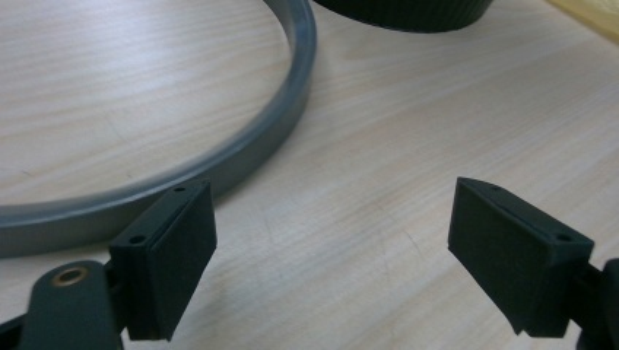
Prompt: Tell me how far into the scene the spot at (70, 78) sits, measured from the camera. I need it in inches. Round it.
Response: approx. 6 inches

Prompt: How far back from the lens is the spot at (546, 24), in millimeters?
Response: approx. 277 millimeters

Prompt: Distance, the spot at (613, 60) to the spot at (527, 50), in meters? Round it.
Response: approx. 0.08 meters

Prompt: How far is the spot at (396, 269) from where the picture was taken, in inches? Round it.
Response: approx. 5 inches

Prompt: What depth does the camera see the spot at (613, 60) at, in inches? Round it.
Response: approx. 10 inches

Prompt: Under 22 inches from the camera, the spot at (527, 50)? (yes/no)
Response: yes

